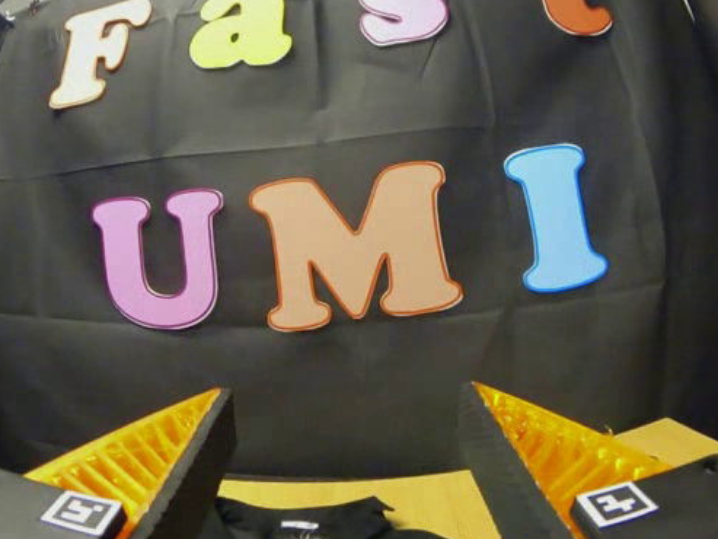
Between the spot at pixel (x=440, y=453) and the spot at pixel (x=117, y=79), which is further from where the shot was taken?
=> The spot at pixel (x=117, y=79).
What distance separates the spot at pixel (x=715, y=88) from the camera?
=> Approximately 0.806 meters.
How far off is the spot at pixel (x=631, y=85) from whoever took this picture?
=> Roughly 0.816 meters.
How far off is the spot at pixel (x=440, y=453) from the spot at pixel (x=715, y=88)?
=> They're about 1.065 meters apart.
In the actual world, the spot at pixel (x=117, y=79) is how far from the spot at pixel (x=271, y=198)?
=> The distance is about 0.517 meters.
